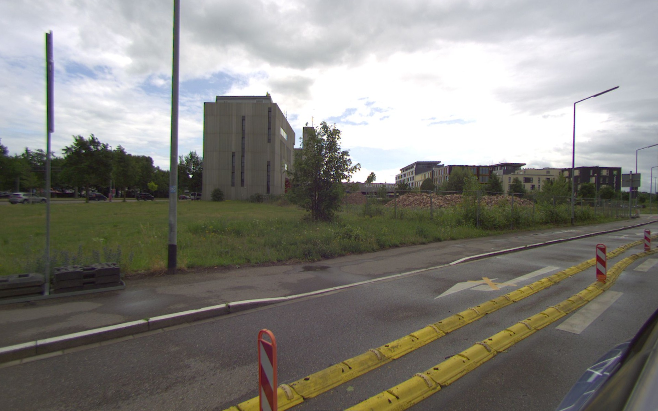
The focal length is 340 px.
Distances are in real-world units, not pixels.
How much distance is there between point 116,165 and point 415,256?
69.1 meters

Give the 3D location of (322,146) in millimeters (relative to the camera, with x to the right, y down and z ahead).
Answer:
(-124, -2766, 17719)

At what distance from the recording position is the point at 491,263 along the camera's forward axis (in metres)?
8.50

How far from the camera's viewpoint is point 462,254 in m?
9.40

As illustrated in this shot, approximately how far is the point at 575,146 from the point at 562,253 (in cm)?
1719

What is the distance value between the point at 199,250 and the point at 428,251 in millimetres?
6301

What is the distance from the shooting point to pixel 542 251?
1094cm

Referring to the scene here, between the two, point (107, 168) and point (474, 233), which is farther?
point (107, 168)

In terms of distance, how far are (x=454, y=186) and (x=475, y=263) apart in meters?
66.8

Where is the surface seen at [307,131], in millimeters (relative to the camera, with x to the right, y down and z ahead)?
(-940, -3656, 18414)

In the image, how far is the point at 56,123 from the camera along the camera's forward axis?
16.0 feet

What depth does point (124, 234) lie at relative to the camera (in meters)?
11.8

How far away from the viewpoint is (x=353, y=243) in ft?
32.0

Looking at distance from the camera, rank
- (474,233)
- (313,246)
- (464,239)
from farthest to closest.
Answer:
(474,233), (464,239), (313,246)

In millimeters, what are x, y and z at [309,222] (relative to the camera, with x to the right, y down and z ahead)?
(-715, 985, 16534)

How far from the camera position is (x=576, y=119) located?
2340cm

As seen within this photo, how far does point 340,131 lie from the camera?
18.3 m

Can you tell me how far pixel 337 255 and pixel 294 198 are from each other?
895 cm

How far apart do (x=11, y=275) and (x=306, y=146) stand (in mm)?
15085

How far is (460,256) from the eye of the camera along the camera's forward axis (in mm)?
9143

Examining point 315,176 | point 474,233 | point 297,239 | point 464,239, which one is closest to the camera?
point 297,239

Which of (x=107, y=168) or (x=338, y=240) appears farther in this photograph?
(x=107, y=168)

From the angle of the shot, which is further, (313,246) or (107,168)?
(107,168)
